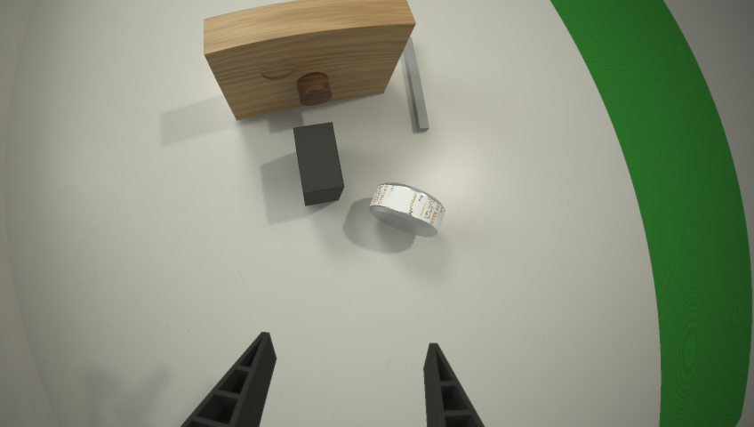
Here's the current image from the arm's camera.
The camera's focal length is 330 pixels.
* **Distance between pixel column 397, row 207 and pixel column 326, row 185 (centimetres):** 8 centimetres
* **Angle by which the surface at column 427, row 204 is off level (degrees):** 13 deg
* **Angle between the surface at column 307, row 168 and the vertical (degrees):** 90 deg
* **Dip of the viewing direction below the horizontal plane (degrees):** 77 deg
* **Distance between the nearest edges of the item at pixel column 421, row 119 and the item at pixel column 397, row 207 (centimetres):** 10 centimetres
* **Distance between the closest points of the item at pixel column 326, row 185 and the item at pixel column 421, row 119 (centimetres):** 12 centimetres
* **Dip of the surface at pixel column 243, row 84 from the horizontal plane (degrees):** 90 deg
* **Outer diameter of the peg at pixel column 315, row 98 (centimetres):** 4 centimetres
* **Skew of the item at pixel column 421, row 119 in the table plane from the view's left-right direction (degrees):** 83 deg
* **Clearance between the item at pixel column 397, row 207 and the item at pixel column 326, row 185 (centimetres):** 4 centimetres
